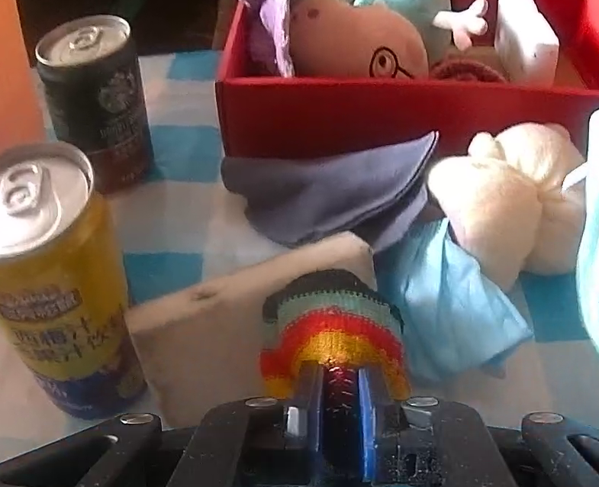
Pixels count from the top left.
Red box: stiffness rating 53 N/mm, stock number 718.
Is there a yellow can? Yes, on the left.
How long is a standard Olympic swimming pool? An Olympic swimming pool is 50 metres long.
Find the depth of the blue cloth at (453, 301). In inches, please. 9.1 inches
Checking: how far is the white sponge block at (224, 317) from my camera right now? In inches, please. 7.7 inches
Estimate the distance from the camera to the grey cloth at (338, 195). In inches, please. 10.7 inches
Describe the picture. A black gripper is at a striped knitted item on a checked tablecloth, with drink cans, cloths, a soft toy and a red box of items around it.
What's the as-the-crow-flies distance from the rainbow-striped knitted glove at (336, 331) to the pink plush toy at (361, 35)? In inches, please. 7.4 inches
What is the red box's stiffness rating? 53 N/mm
